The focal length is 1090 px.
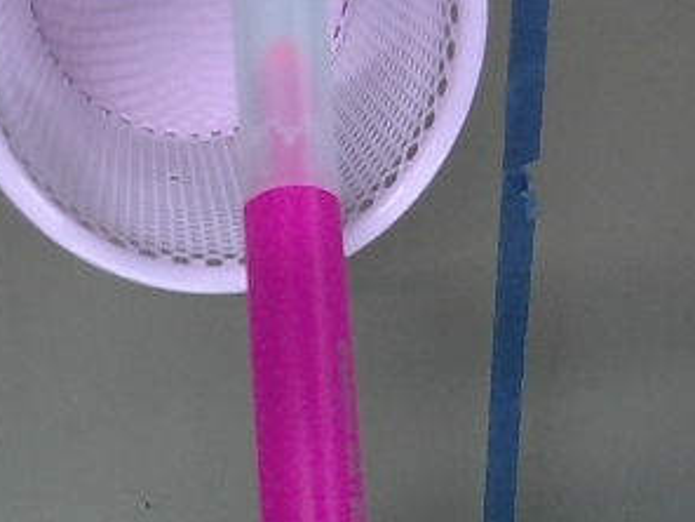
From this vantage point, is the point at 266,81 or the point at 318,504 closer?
the point at 318,504

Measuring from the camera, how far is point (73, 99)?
0.257 m

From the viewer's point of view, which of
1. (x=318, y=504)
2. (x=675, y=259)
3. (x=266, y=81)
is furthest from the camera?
(x=675, y=259)

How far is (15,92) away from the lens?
19.9 cm

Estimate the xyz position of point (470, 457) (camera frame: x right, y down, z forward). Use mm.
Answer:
(38, 60, 336)

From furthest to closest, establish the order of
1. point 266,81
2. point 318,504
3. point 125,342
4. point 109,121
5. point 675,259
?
point 675,259
point 125,342
point 109,121
point 266,81
point 318,504

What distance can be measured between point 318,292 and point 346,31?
118mm

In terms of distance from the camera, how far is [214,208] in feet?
0.760

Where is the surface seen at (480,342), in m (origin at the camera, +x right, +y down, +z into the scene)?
(0.039, 0.024, 0.323)

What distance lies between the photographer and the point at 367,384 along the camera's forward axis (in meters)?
0.321

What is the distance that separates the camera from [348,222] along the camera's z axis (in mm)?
203

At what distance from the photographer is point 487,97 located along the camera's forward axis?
298mm

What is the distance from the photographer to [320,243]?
16.8 cm

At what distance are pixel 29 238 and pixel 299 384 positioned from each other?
0.498 feet

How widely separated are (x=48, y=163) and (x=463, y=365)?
0.524 ft

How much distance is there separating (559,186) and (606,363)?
0.192 ft

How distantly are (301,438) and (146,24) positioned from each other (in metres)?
0.142

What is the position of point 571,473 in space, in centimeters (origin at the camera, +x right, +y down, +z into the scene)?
(7.0, 6.7, 34.4)

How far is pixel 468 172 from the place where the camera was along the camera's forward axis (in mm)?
304

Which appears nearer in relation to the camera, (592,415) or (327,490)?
(327,490)

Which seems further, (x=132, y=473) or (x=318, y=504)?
(x=132, y=473)

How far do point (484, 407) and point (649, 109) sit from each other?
96 mm

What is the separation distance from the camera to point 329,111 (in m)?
0.178
